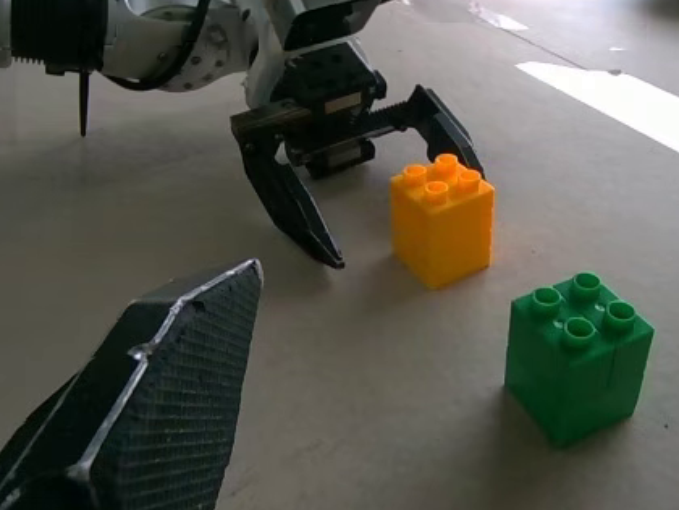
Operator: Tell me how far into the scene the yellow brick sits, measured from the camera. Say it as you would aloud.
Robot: Twenty-five centimetres.
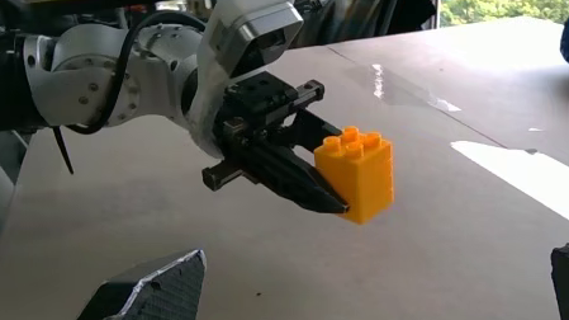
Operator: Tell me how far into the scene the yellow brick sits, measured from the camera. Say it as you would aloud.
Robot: Twenty-six centimetres.
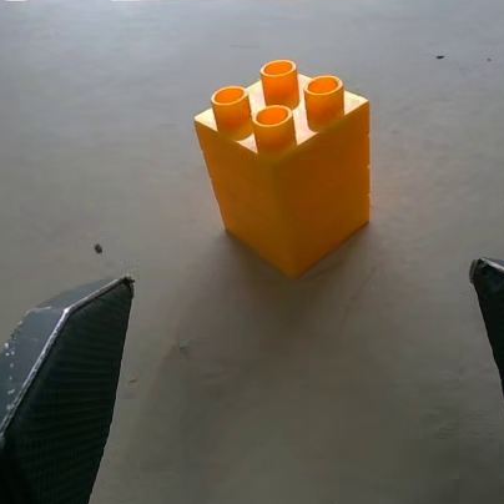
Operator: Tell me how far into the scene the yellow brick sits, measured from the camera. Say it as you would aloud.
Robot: Thirteen centimetres.
